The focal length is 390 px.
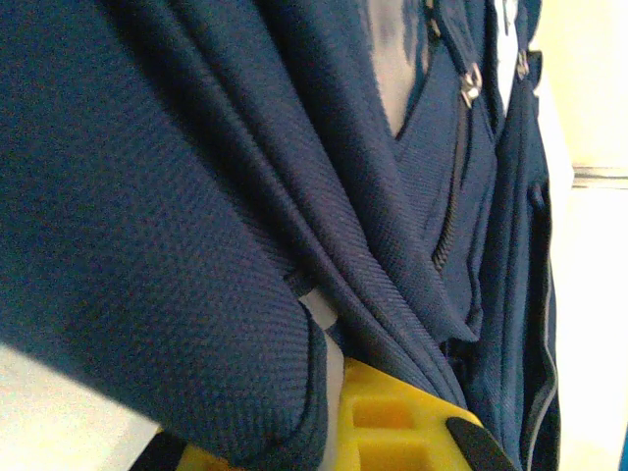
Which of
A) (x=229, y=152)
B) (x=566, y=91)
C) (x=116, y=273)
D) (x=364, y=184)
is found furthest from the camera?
(x=566, y=91)

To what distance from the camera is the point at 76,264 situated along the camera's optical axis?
51 millimetres

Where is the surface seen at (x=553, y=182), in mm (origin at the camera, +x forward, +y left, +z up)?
(568, -355, 79)

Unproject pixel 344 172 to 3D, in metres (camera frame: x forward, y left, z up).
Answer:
(0.107, -0.008, 0.017)

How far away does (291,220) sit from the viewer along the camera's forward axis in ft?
0.294

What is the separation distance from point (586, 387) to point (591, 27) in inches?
19.39

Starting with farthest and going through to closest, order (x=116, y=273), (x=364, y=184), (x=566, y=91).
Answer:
(x=566, y=91) > (x=364, y=184) > (x=116, y=273)

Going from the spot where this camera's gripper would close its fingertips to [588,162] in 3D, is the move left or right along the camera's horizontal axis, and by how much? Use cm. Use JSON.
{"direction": "right", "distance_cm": 45.4}

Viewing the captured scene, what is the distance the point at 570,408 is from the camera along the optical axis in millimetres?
576

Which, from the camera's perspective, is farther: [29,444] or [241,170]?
[29,444]

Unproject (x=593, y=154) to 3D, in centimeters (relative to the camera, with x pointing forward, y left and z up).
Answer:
(61.4, -44.8, 12.9)

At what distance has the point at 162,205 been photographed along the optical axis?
58mm

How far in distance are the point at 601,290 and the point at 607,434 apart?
207mm

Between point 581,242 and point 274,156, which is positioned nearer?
point 274,156

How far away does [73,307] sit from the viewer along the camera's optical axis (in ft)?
0.168

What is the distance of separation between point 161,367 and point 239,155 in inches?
1.77

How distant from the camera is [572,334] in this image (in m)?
0.605

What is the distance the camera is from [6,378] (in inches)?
4.49

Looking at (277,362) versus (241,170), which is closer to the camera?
(277,362)

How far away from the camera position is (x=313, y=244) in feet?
0.307

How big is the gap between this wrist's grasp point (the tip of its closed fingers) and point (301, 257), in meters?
0.030

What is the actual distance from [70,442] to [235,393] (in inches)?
4.37

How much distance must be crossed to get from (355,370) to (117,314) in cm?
5.1

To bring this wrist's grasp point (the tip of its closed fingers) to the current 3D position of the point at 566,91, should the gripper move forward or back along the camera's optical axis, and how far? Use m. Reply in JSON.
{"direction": "forward", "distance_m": 0.416}

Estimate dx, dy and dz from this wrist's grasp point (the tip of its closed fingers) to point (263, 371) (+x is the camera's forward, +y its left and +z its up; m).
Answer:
(-0.033, 0.010, 0.013)

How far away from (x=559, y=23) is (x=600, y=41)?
0.051m

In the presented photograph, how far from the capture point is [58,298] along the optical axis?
0.167ft
